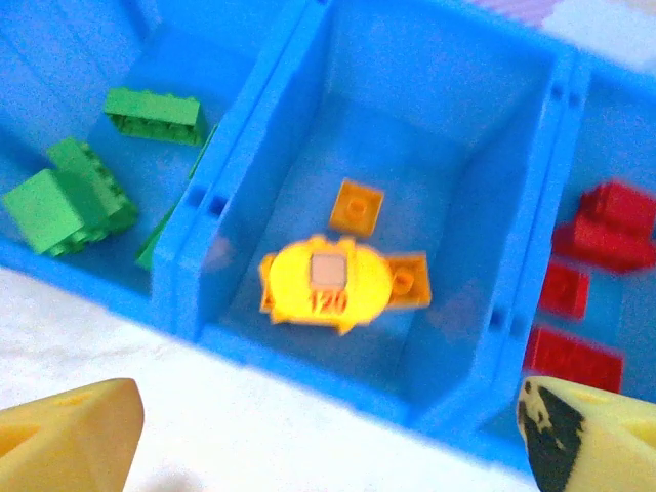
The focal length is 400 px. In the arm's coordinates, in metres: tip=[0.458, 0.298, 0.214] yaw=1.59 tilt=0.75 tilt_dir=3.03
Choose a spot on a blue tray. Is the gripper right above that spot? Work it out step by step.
Blue tray: pixel (308, 371)
Going straight down, the gripper lands at: (298, 380)
Offset right in the image ≈ 0.005 m
Offset up in the image ≈ 0.005 m
Image right, in the arm's axes = (cos(yaw), sin(yaw)) = (cos(1.59), sin(1.59)) = (-0.019, 1.000)
Image up, in the arm's axes = (-sin(yaw), cos(yaw)) = (-1.000, -0.019)
Move = offset right × image right + offset up × image up = 0.005 × (-0.019, 1.000) + 0.005 × (-1.000, -0.019) = (-0.005, 0.005) m
Target = tip + move = (0.458, 0.298) + (-0.005, 0.005) = (0.453, 0.303) m
Length of the move = √((-0.005)² + 0.005²) = 0.007 m
Lined up (within 0.02 m)? 0.007 < 0.02, so yes
